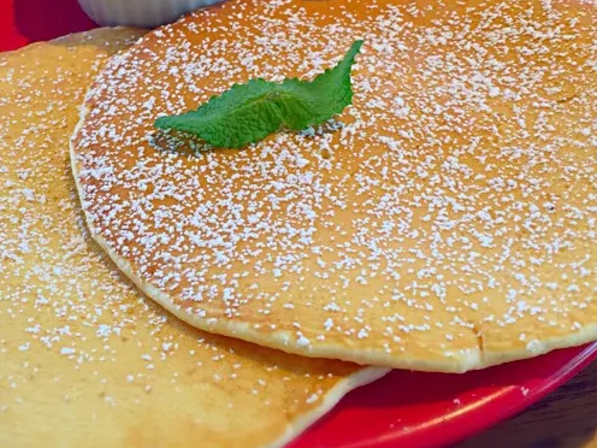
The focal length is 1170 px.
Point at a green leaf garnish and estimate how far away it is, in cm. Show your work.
Position in the image: (269, 107)
Opposite edges: (158, 127), (350, 83)
Size in pixels = sqrt((350 - 158)^2 + (127 - 83)^2) = 197 px
Actual size ≈ 5.1 cm
Distance = focal length * actual size / size in pixels = 1170 * 5.1 / 197 = 30.3 cm
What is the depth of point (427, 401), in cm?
25.9
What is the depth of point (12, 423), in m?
0.252
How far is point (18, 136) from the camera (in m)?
0.315
